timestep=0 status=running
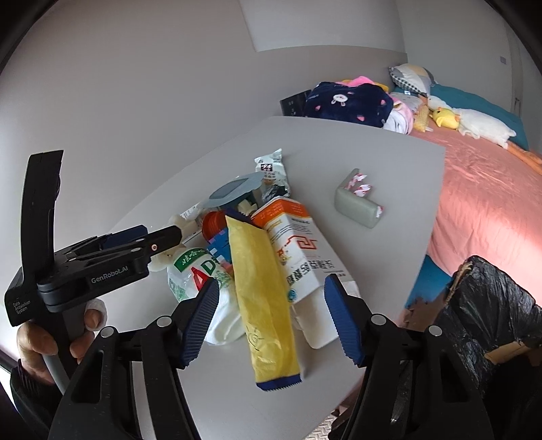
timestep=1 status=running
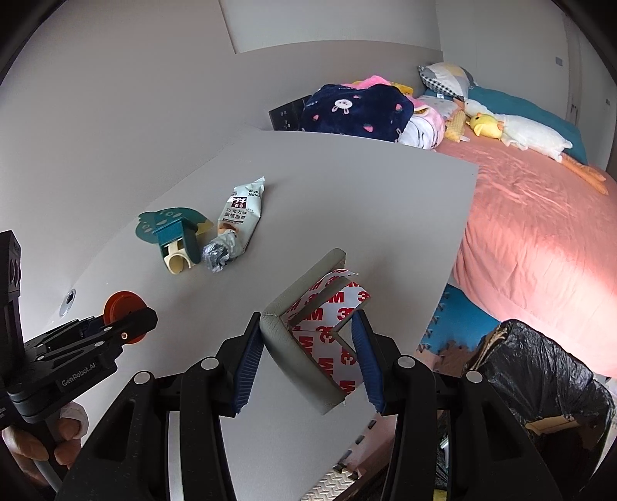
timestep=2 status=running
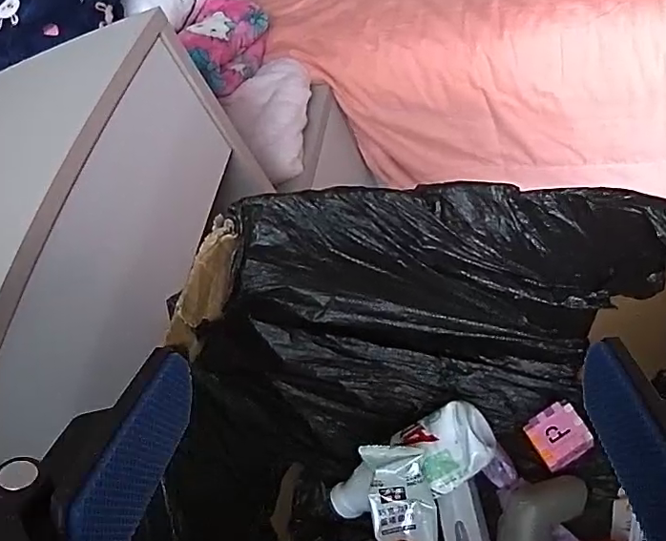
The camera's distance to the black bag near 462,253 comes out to 36cm.
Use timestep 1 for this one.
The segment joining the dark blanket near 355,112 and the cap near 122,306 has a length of 55cm.
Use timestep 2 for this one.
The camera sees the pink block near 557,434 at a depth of 40cm.
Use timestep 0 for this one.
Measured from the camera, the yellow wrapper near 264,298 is 14cm away.
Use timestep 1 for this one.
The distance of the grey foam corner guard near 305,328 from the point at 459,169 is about 31cm.
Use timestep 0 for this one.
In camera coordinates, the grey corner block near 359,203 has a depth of 20cm.
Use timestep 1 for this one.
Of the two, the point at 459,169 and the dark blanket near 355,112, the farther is the dark blanket near 355,112.
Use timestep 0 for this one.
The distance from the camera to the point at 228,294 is 15cm.
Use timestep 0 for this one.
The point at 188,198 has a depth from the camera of 35cm.
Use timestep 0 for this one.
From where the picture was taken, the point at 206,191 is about 35cm away.
